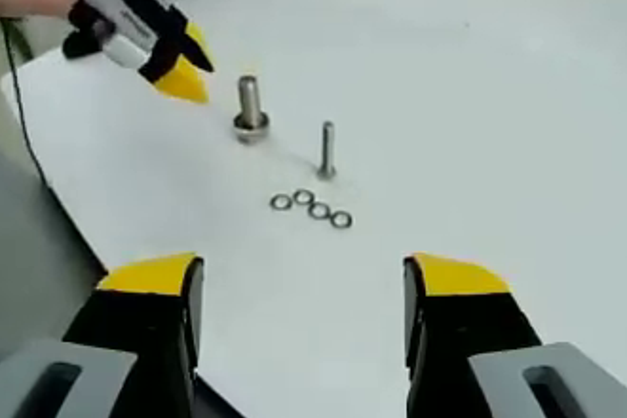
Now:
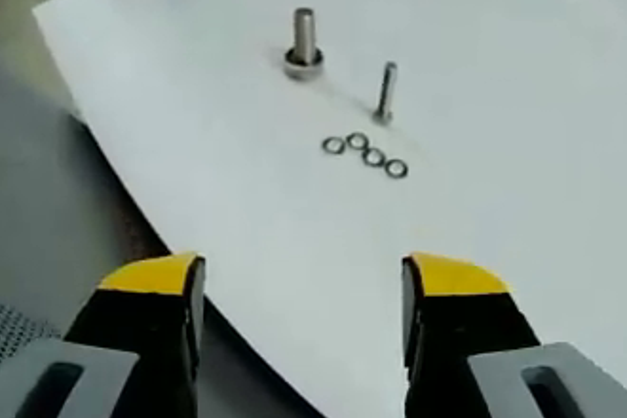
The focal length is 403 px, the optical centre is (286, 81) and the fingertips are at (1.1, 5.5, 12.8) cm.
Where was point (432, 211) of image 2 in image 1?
[378, 257]
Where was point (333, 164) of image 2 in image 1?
[281, 220]
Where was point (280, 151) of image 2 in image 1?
[230, 211]
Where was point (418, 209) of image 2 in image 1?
[366, 255]
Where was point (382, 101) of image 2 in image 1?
[325, 158]
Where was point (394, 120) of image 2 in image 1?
[337, 175]
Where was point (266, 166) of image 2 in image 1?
[218, 224]
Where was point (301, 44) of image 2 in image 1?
[247, 110]
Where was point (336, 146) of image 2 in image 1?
[283, 203]
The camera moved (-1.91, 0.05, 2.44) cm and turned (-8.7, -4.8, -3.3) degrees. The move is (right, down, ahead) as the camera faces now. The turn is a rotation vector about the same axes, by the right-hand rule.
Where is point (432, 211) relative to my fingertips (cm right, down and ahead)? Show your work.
Same point in image 1: (378, 257)
Lens distortion: too large to triangulate
Estimated depth ≈ 26.2 cm
Right of the camera ≈ 10.3 cm
Down from the camera ≈ 9.3 cm
From the fingertips = (right, down, depth) − fingertips = (10.3, 9.3, 26.2) − (1.1, 5.5, 12.8) = (9.2, 3.8, 13.4) cm
Would closing now pinch that exact spot? no
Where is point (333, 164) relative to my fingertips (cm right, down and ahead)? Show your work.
Same point in image 1: (281, 220)
Lens distortion: too large to triangulate
Estimated depth ≈ 30.0 cm
Right of the camera ≈ 3.6 cm
Down from the camera ≈ 6.3 cm
From the fingertips = (right, down, depth) − fingertips = (3.6, 6.3, 30.0) − (1.1, 5.5, 12.8) = (2.5, 0.8, 17.2) cm
Would closing now pinch that exact spot? no
